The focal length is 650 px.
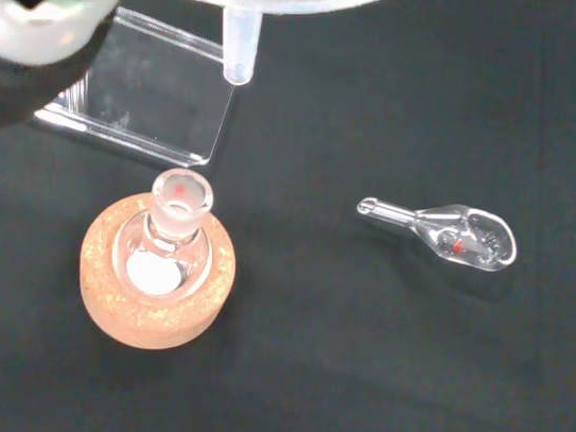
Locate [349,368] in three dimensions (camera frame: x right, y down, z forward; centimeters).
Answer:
(3.5, 8.6, 36.4)

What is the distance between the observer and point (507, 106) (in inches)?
19.82

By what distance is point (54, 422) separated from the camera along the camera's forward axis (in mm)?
308

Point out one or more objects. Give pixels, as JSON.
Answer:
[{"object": "small glass scoop", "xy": [449, 231]}]

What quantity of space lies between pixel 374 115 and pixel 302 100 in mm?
53

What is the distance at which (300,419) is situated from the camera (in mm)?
343

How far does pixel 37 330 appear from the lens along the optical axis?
32.6 cm

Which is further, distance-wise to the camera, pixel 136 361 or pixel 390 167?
pixel 390 167

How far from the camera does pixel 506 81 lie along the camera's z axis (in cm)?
51.7

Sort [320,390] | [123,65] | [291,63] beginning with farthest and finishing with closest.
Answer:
[291,63] > [123,65] > [320,390]

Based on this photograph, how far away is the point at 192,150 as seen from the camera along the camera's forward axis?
40.2 centimetres

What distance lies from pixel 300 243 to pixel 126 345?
120mm

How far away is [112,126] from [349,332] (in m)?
0.188

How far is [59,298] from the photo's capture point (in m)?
0.336

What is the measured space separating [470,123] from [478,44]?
8.5cm

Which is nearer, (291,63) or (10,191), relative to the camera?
(10,191)

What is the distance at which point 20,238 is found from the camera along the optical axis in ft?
1.133

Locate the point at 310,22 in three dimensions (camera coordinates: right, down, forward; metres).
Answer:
(0.016, -0.143, 0.485)
